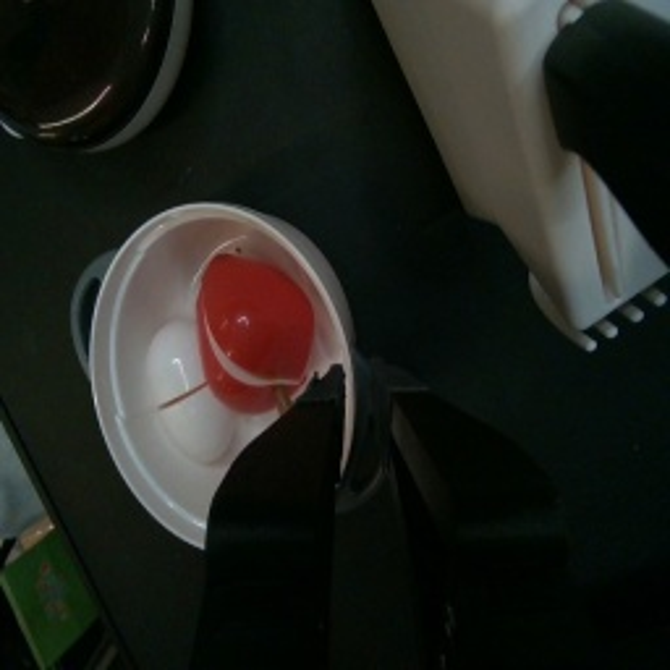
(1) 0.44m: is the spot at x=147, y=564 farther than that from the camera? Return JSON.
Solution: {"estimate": false}
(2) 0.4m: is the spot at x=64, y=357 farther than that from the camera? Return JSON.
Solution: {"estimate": false}
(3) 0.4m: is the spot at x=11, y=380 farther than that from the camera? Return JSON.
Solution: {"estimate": false}
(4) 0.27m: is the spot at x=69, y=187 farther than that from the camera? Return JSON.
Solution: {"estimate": false}
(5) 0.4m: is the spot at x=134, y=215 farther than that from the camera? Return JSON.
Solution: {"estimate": false}
